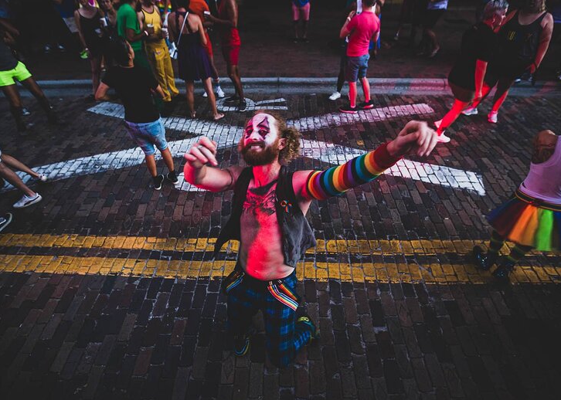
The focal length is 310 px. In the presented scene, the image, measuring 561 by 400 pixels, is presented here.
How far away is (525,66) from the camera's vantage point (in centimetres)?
572

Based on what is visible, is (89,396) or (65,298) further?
(65,298)

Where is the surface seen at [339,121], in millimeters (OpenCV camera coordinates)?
(1264, -1680, 6660)

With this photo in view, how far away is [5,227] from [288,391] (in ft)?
14.7

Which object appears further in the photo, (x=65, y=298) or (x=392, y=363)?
(x=65, y=298)

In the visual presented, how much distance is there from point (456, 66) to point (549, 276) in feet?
12.3

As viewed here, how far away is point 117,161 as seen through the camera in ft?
18.1

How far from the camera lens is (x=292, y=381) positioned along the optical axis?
8.99 feet

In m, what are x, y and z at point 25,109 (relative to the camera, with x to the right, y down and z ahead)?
(-5.83, -2.07, 6.83)

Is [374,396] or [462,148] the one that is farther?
[462,148]

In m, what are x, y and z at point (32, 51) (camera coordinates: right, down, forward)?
(-8.00, -4.80, 9.72)

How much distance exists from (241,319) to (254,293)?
365 millimetres

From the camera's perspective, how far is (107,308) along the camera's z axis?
3257 mm

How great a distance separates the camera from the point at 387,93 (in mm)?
7831

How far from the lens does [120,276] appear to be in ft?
11.7

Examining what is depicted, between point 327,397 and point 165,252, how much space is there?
8.12ft

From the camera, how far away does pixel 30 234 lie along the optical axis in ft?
13.5

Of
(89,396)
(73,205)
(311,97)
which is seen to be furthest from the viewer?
(311,97)

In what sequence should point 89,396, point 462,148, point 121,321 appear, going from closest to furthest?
1. point 89,396
2. point 121,321
3. point 462,148

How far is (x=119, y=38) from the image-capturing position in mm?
3872

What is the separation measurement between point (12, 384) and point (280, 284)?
2684 millimetres

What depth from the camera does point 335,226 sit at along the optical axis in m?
4.23

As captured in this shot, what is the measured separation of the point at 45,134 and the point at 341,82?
6557 millimetres
